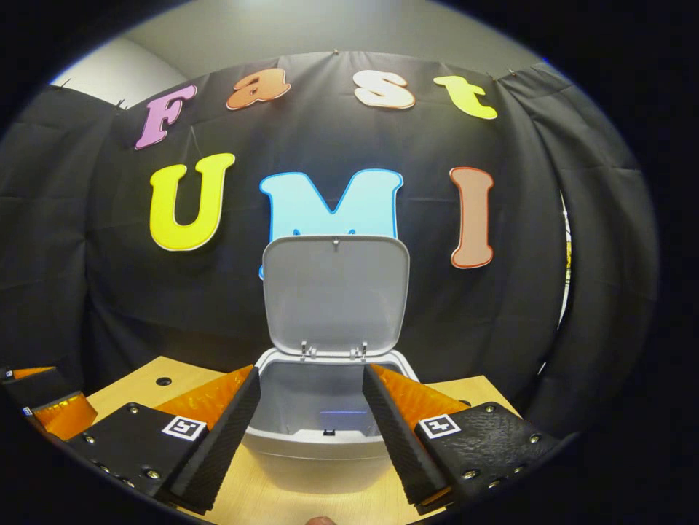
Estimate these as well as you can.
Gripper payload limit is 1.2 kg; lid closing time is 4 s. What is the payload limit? 1.2 kg
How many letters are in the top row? There are four letters in the top row.
What's the distance between the raised lid at <336, 292> and the open bin at <316, 437>? Roughly is fine. approx. 203 millimetres
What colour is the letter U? Bright yellow
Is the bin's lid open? Yes, the bin's lid is open.
